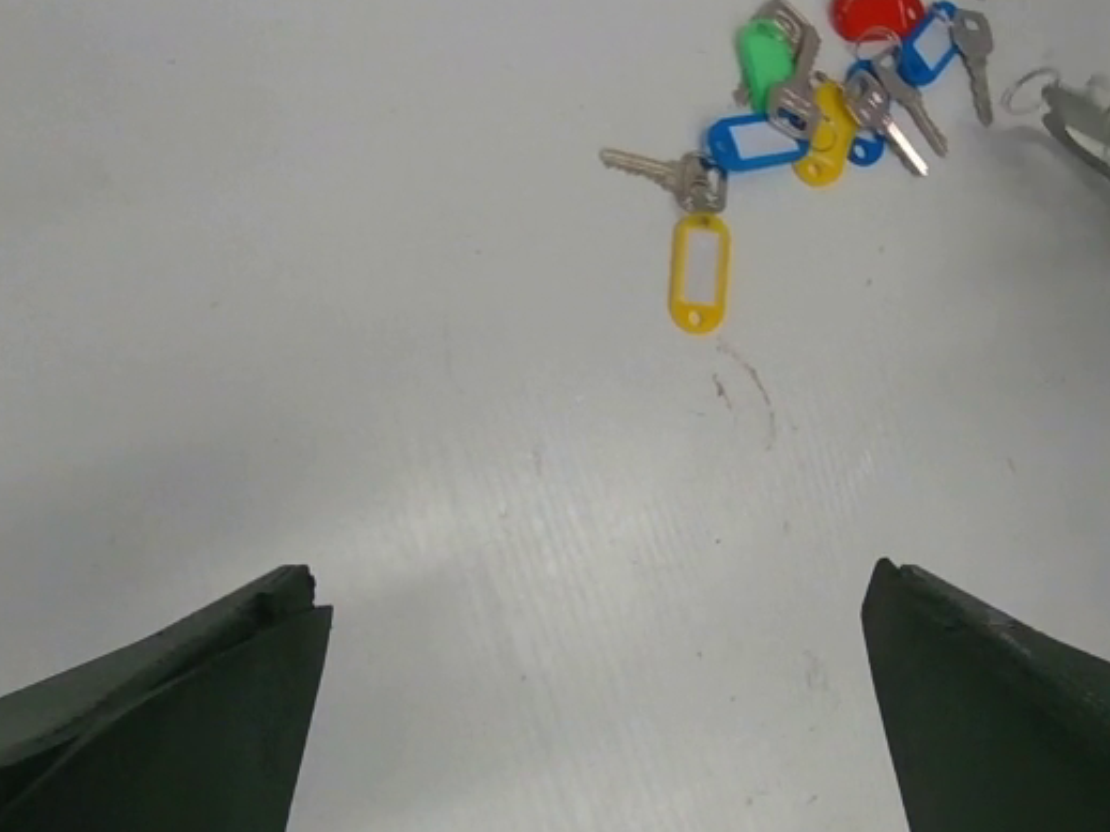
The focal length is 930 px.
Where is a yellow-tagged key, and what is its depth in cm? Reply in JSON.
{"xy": [700, 262], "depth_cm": 37.0}
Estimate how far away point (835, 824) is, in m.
0.364
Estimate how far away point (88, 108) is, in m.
0.314
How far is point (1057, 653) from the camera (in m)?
0.102
